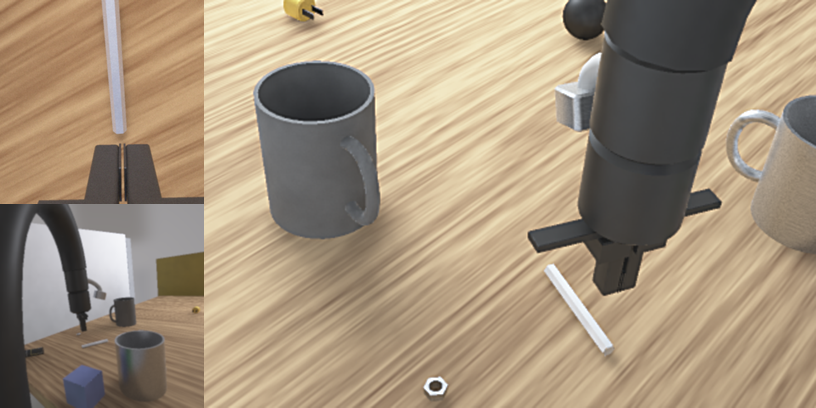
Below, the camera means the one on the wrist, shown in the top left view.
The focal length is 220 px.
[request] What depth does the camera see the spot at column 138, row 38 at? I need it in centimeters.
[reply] approx. 13.2cm
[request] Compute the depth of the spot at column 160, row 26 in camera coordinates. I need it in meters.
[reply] approx. 0.128m
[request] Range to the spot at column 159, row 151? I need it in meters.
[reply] approx. 0.157m
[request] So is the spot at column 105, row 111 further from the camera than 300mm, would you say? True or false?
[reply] false
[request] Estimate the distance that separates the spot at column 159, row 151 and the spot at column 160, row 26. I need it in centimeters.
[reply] approx. 8.7cm
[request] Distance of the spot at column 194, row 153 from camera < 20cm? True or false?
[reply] true
